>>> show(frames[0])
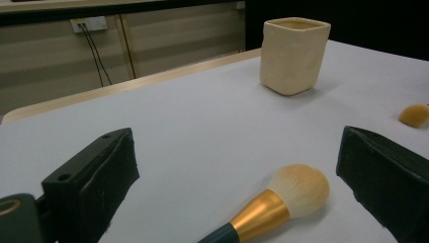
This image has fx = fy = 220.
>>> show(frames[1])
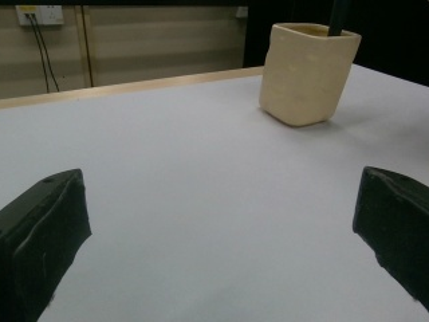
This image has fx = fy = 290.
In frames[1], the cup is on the right.
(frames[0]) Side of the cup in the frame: right.
